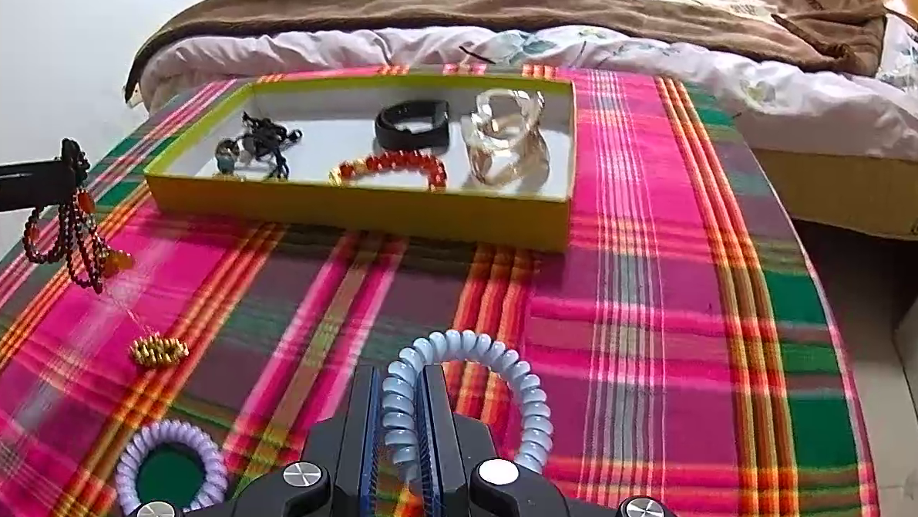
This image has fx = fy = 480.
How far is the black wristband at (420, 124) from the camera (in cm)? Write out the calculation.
Actual size ≈ 5.1 cm
Edges: (374, 127), (447, 123)
Size in pixels = sqrt((447 - 374)^2 + (127 - 123)^2) = 73 px
Distance = focal length * actual size / size in pixels = 480 * 5.1 / 73 = 33.5 cm
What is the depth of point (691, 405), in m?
0.158
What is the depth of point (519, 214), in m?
0.221
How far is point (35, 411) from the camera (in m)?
0.196
